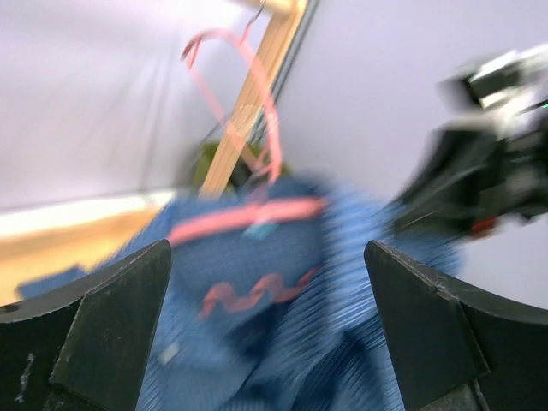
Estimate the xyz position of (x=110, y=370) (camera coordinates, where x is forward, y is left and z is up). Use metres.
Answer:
(0.095, 0.048, -0.047)

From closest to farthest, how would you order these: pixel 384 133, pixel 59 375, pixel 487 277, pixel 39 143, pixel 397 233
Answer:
pixel 59 375 → pixel 397 233 → pixel 39 143 → pixel 487 277 → pixel 384 133

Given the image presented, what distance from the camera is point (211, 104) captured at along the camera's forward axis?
0.894 m

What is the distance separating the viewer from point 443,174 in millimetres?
297

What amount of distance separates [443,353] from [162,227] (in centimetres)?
22.8

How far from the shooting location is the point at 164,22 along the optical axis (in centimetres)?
66.6

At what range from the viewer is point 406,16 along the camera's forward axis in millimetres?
759

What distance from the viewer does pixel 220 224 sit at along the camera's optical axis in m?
0.267

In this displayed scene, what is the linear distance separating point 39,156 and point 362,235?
69.0 cm

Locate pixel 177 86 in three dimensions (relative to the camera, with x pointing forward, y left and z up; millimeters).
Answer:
(782, 230, 289)

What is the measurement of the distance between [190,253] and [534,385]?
24.5 cm

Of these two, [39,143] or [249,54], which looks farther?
[249,54]

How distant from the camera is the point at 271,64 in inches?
21.77

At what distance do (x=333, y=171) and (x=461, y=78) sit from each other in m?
0.642

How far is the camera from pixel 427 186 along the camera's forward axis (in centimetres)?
29.9

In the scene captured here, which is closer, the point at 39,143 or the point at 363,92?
the point at 39,143

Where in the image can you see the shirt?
(282, 300)

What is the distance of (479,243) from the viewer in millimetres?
729
